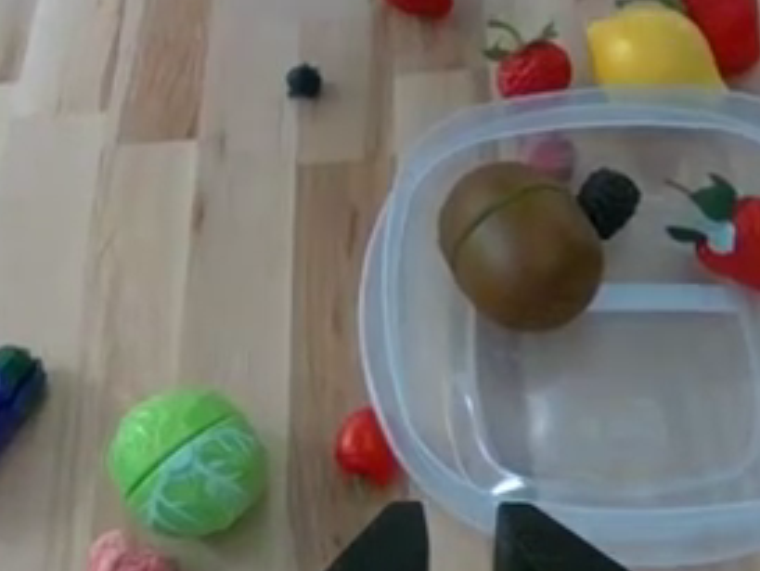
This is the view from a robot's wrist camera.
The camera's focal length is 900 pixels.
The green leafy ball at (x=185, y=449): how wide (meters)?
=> 0.046 m
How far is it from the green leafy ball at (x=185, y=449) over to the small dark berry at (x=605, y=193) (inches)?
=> 7.2 in
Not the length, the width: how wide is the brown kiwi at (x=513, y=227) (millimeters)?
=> 49 mm
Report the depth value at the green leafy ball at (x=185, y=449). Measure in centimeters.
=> 29.2 cm
